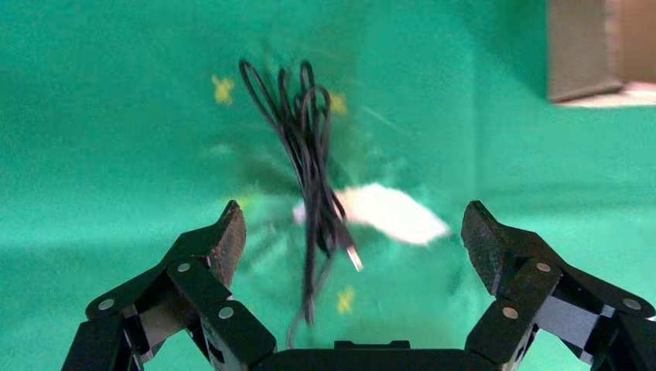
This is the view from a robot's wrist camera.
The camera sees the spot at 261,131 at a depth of 20.3 centimeters.
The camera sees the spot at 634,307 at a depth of 8.6 centimeters.
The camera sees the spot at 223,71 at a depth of 19.7 centimeters.
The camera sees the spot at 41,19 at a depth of 17.8 centimeters.
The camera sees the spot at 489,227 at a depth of 12.5 centimeters.
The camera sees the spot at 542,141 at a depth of 24.2 centimeters.
